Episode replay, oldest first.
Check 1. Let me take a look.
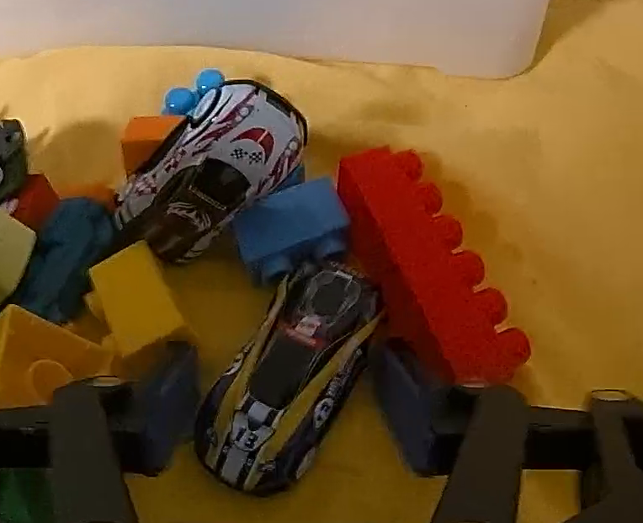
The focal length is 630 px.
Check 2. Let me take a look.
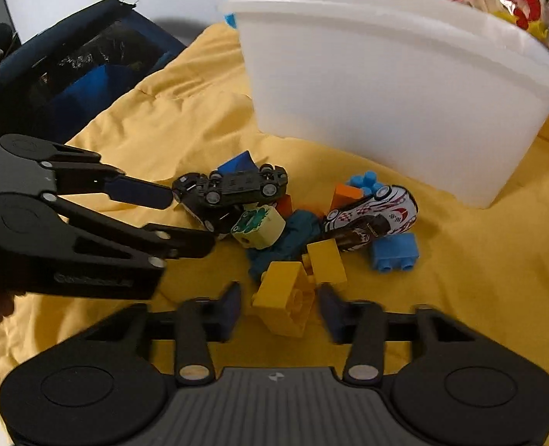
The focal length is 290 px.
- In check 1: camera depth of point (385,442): 15 cm.
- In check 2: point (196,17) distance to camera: 77 cm.
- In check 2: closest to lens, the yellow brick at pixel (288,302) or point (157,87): The yellow brick at pixel (288,302).
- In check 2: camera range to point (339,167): 23 cm.
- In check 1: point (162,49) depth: 23 cm.
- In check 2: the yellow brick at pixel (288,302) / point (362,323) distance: 6 cm.
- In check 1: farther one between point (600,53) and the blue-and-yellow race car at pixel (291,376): Point (600,53).
